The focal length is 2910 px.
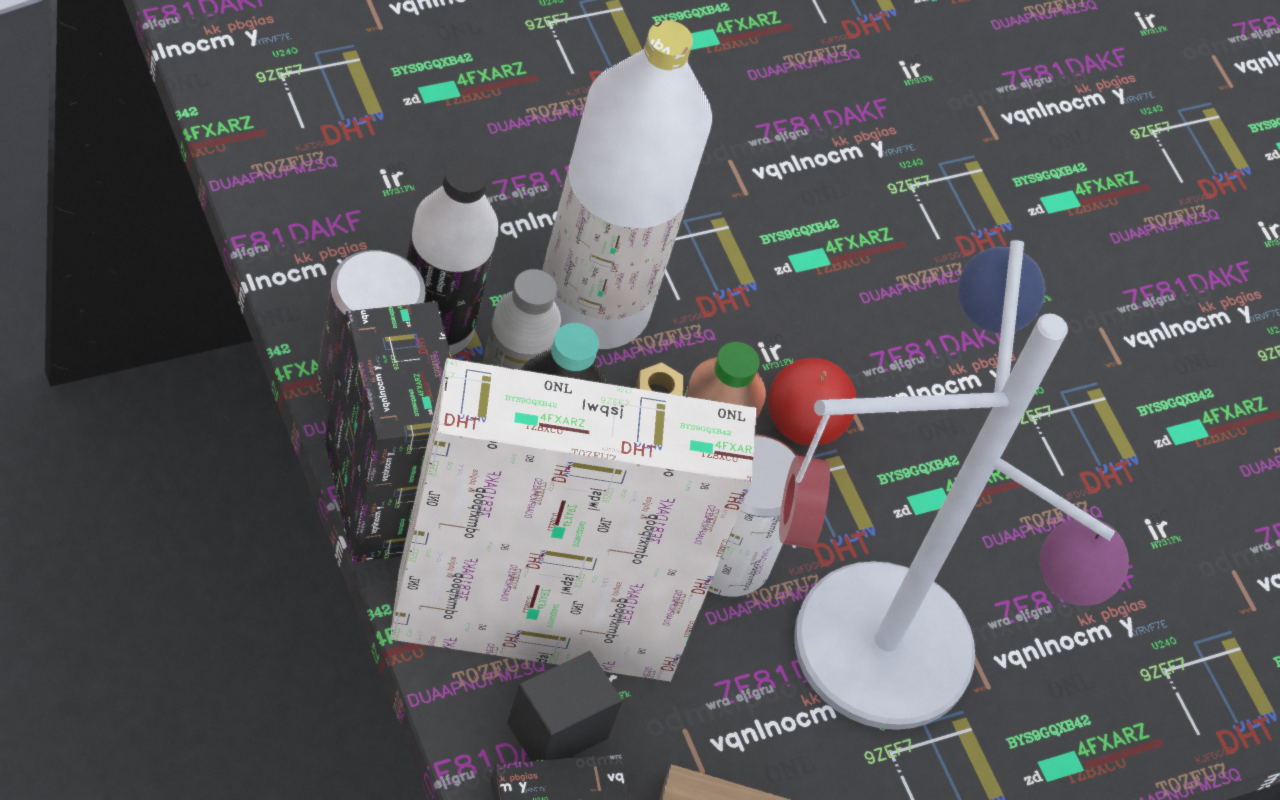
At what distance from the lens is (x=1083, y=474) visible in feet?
7.198

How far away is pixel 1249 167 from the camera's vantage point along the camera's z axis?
7.842ft

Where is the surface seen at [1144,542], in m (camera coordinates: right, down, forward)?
(0.376, 0.106, 2.170)

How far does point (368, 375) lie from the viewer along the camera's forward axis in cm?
193.0

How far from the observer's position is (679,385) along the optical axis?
215.1 cm

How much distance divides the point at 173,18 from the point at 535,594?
0.615 meters

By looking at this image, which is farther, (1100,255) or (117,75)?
(117,75)

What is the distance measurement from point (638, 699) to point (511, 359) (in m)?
0.261

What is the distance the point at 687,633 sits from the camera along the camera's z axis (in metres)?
1.976

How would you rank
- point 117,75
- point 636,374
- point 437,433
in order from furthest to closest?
point 117,75, point 636,374, point 437,433

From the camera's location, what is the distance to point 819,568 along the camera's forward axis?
2107mm

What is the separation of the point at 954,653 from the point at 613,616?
0.877 ft

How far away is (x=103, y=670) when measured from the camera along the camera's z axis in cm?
285.7

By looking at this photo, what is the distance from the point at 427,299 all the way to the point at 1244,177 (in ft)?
2.362

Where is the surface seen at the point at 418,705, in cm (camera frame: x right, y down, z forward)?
(-15.1, 20.9, 199.0)

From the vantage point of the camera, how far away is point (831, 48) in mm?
2379

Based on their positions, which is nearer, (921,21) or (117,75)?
(921,21)

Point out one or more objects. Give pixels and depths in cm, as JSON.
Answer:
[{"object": "bottle", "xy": [628, 187], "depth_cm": 201.1}]
